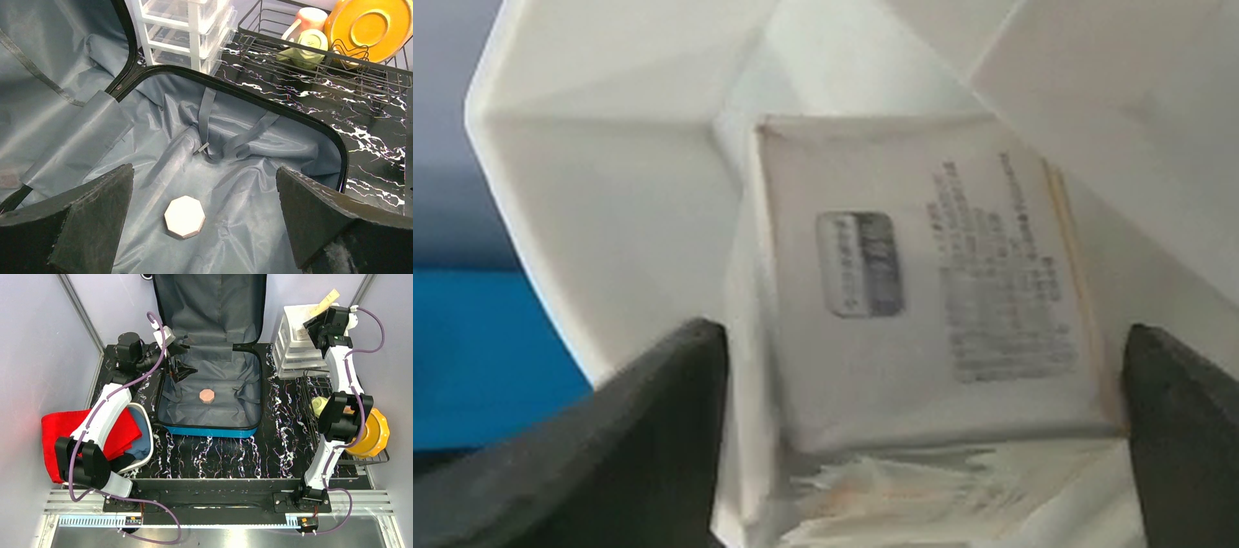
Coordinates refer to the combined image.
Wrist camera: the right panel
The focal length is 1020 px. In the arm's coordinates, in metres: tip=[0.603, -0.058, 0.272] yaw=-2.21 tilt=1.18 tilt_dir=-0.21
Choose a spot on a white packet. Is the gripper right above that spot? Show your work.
White packet: at (912, 274)
Where the gripper would land: (921, 357)
Offset right in the picture ≈ 0.003 m
Offset up in the picture ≈ 0.012 m
Picture right, in the arm's axes = (cos(yaw), sin(yaw)) = (cos(-2.21), sin(-2.21)) = (-0.597, -0.803)
Picture up, in the arm's axes = (-sin(yaw), cos(yaw)) = (0.803, -0.597)
Move = offset right × picture right + offset up × picture up = 0.003 × (-0.597, -0.803) + 0.012 × (0.803, -0.597) = (0.008, -0.010) m
New position = tip + move = (0.603, -0.058) + (0.008, -0.010) = (0.611, -0.068) m
Distance to move = √(0.008² + (-0.010)²) = 0.013 m
Lined up (within 0.02 m)? 0.013 < 0.02, so yes
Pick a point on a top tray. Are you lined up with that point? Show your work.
Top tray: at (615, 112)
Where the gripper would land: (921, 357)
Offset right in the picture ≈ -0.122 m
Offset up in the picture ≈ 0.062 m
Picture right, in the arm's axes = (cos(yaw), sin(yaw)) = (cos(-2.21), sin(-2.21)) = (-0.597, -0.803)
Picture up, in the arm's axes = (-sin(yaw), cos(yaw)) = (0.803, -0.597)
Move = offset right × picture right + offset up × picture up = -0.122 × (-0.597, -0.803) + 0.062 × (0.803, -0.597) = (0.123, 0.061) m
New position = tip + move = (0.603, -0.058) + (0.123, 0.061) = (0.726, 0.003) m
Distance to move = √(0.123² + 0.061²) = 0.137 m
Lined up (within 0.02 m)? 0.137 ≥ 0.02, so no
